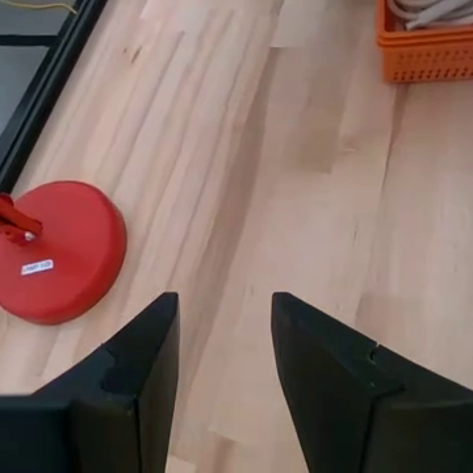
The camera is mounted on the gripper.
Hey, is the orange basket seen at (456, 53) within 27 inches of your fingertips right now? yep
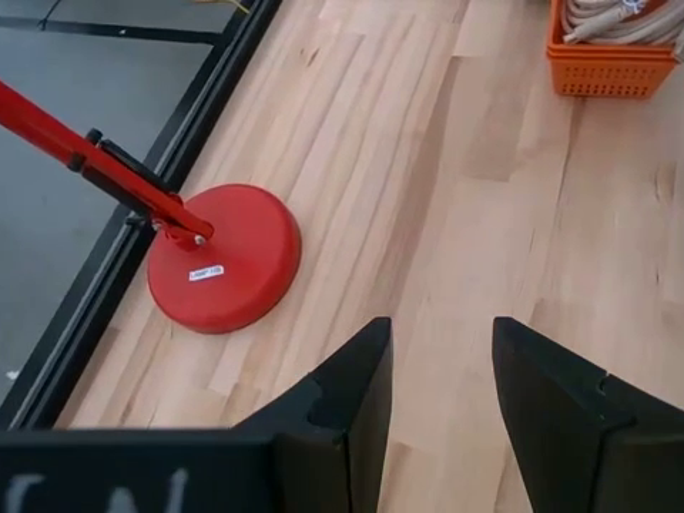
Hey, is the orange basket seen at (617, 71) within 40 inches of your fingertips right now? yep
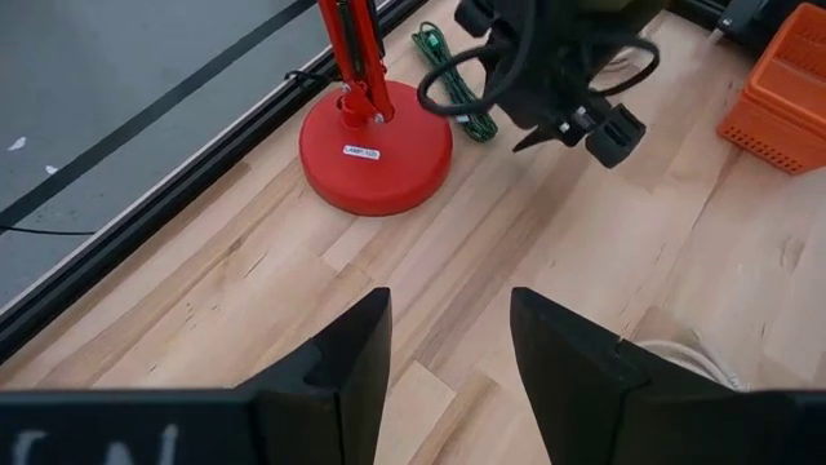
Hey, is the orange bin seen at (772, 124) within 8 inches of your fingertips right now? nope
